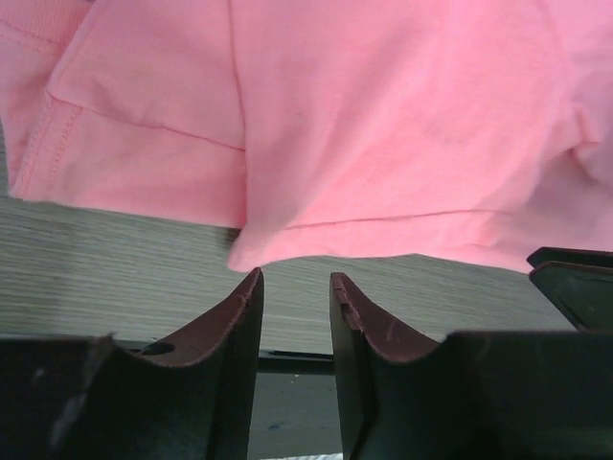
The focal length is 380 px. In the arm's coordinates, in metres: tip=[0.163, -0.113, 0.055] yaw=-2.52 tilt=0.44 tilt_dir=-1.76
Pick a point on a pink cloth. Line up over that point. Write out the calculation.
Pink cloth: at (348, 128)
Where the gripper would land: (275, 233)
Error right in the image: about 0.035 m
Error up in the image: about 0.045 m
Image right, in the arm's axes = (cos(yaw), sin(yaw)) = (cos(-2.52), sin(-2.52)) = (-0.813, -0.582)
Image up, in the arm's axes = (-sin(yaw), cos(yaw)) = (0.582, -0.813)
Move = error right * image right + error up * image up = 0.035 * (-0.813, -0.582) + 0.045 * (0.582, -0.813) = (-0.002, -0.057) m
New position = tip + move = (0.163, -0.113) + (-0.002, -0.057) = (0.161, -0.170) m
Distance to move = sqrt((-0.002)^2 + (-0.057)^2) = 0.057 m
Lined up to begin with (within 0.02 m)? 0.057 >= 0.02, so no
